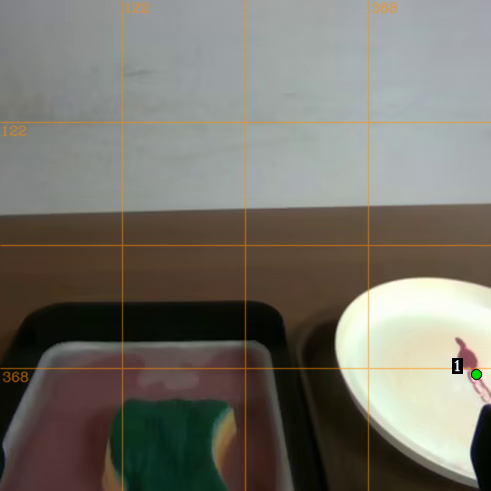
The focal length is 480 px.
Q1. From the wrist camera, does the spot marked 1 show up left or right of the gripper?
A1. Right.

